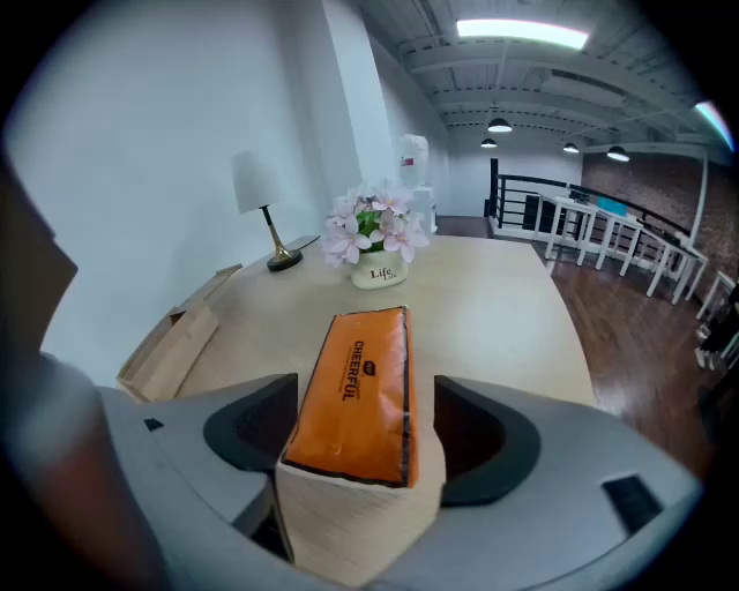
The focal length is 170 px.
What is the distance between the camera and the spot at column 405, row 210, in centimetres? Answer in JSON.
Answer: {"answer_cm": 24}
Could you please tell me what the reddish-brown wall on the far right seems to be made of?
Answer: It seems to be made of brick.
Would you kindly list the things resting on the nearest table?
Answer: Orange pack, potted flowers, lamp, open cardboard box
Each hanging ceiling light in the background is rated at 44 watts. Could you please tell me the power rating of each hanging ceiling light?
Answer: 44 watts
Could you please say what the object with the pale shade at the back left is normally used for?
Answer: Giving light
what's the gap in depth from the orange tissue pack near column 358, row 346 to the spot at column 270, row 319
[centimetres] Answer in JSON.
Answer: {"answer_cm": 20}
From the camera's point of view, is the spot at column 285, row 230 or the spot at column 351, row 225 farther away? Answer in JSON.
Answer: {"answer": "spot at column 285, row 230"}
